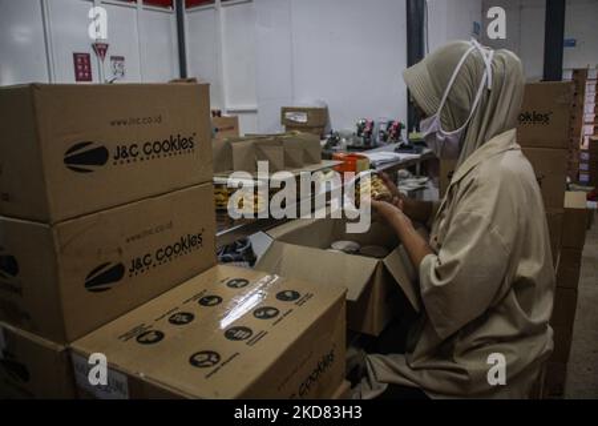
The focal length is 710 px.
measured depth of the stack of cardboard boxes @ (558, 208)	2.1 meters
3D dist the white face mask @ (435, 123) to the open cardboard box @ (344, 268)	0.4 meters
farthest of the cardboard box @ (223, 341) and the white face mask	The white face mask
